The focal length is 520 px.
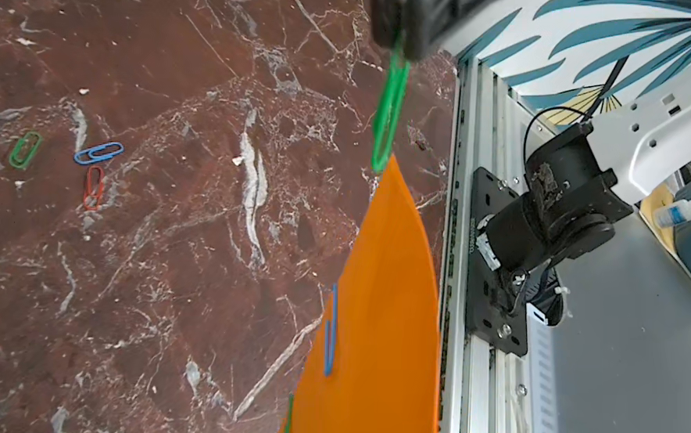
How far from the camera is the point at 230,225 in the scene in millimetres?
372

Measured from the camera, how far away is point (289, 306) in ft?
1.204

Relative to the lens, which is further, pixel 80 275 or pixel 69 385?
pixel 80 275

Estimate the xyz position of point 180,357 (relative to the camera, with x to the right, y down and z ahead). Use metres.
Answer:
(-0.089, 0.073, 0.313)

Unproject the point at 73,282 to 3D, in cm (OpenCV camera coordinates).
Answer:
(-13.9, 3.2, 30.2)

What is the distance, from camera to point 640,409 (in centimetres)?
53.4

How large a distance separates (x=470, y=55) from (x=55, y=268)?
0.583 metres

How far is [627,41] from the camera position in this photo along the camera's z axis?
0.660 m

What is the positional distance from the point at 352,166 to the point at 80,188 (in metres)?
0.213

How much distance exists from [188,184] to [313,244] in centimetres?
9.5

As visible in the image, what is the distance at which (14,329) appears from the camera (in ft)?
0.914

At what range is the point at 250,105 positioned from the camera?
1.429 ft

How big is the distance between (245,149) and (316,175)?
0.061m

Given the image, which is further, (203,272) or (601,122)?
(601,122)

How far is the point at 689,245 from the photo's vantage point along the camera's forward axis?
0.778 m

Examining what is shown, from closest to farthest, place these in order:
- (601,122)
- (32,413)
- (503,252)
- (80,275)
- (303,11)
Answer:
(32,413), (80,275), (601,122), (503,252), (303,11)

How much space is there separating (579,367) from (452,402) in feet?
0.623

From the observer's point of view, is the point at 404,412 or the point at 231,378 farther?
the point at 231,378

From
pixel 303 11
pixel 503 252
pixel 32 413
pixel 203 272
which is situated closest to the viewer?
pixel 32 413

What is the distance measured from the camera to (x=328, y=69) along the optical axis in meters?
0.517

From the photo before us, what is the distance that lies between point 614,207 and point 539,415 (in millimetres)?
185

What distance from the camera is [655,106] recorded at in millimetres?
374

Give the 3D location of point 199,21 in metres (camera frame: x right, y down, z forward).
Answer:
(-0.114, -0.148, 0.448)
